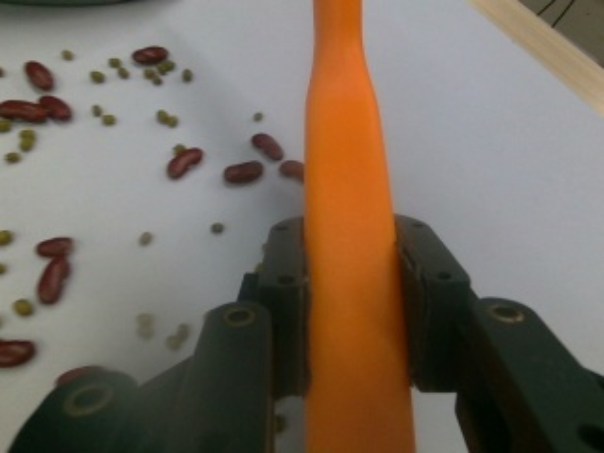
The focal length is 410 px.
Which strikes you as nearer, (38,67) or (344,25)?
(344,25)

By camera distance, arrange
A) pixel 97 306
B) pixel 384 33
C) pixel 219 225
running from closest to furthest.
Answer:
1. pixel 97 306
2. pixel 219 225
3. pixel 384 33

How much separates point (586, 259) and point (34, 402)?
23.6 centimetres

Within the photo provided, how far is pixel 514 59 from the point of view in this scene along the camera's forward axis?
0.269 meters

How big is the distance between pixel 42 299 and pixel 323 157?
104mm

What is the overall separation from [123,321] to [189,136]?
0.271 feet

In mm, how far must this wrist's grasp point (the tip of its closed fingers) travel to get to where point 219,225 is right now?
65

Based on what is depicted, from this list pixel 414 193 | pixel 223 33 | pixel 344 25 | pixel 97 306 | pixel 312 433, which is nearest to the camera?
pixel 312 433

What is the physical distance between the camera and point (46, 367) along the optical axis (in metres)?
0.125

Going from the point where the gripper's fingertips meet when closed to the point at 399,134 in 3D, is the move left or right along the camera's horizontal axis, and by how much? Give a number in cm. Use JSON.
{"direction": "right", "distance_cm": 3.9}

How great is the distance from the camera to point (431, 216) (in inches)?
7.45

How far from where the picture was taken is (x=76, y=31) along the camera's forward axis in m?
0.192

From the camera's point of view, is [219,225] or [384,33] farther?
[384,33]

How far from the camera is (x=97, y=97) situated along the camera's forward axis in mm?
177

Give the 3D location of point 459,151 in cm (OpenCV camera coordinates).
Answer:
(8.3, -3.9, 21.5)

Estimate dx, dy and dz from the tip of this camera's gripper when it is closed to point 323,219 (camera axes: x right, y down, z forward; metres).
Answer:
(-0.006, -0.008, -0.024)

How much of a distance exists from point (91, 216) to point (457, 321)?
13.3cm

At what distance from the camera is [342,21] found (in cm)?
10.0

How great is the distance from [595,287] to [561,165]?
0.075 m

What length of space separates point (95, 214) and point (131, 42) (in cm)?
9.5

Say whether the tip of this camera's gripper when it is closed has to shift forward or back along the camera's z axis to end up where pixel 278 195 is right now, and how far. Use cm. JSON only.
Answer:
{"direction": "forward", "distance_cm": 6.2}

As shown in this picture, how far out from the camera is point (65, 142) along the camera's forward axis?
163 mm

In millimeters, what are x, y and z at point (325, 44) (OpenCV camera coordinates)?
(6, -46, 102)

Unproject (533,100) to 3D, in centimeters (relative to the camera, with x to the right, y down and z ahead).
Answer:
(14.5, -7.9, 25.2)

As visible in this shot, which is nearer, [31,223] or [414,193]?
[31,223]

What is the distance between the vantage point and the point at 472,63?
0.838 feet

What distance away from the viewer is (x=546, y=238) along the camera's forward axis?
0.200 meters
